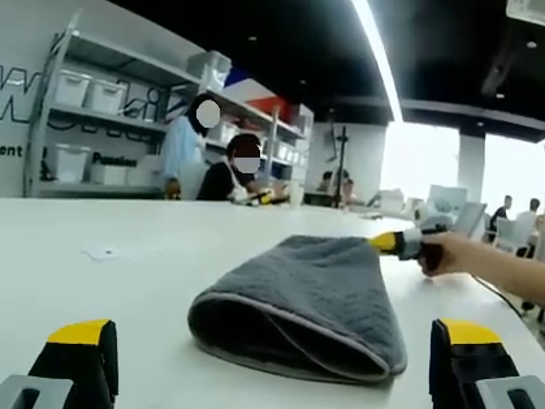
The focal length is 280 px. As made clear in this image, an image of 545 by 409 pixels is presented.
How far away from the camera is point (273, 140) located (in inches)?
155.83

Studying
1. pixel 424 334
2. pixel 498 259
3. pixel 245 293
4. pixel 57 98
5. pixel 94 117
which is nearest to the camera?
pixel 245 293

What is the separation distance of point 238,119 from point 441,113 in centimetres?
429.8

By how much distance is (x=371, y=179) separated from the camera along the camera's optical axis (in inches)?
227.70

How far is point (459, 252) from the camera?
1.306 ft

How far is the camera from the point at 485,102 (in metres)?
3.76

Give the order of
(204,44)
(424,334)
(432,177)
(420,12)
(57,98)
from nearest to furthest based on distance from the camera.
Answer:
(424,334)
(57,98)
(420,12)
(204,44)
(432,177)

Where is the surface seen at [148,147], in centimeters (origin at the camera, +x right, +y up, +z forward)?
(-140.3, 64.2, 287.5)

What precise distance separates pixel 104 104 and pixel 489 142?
21.571ft

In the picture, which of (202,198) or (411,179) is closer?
(202,198)

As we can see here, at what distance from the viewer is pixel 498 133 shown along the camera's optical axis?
4302mm

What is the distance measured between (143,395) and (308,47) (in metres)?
4.09

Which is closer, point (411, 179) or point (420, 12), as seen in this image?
point (420, 12)

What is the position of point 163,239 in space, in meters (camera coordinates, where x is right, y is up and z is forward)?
(-0.217, -0.068, 0.516)

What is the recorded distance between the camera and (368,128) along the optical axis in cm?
586.7

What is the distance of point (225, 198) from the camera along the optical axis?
1741mm

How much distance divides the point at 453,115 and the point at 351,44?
3.26 m

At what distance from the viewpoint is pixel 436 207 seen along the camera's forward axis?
45.8 cm

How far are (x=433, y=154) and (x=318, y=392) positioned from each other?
6.16 meters

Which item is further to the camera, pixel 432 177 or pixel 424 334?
pixel 432 177

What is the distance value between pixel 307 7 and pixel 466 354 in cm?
328.7

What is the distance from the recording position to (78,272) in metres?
0.27

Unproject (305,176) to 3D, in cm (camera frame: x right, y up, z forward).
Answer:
(68.3, 58.8, 576.8)
